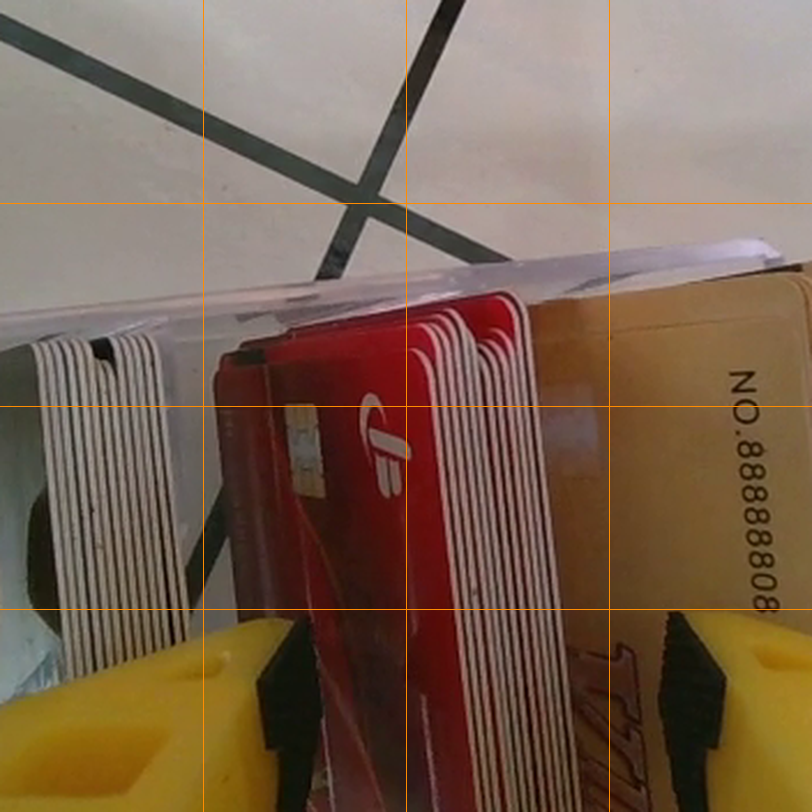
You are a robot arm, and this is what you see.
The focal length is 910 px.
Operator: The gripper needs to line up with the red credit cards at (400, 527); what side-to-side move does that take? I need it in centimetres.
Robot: 0.8 centimetres left.
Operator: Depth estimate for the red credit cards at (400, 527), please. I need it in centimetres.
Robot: Approximately 8.5 centimetres.
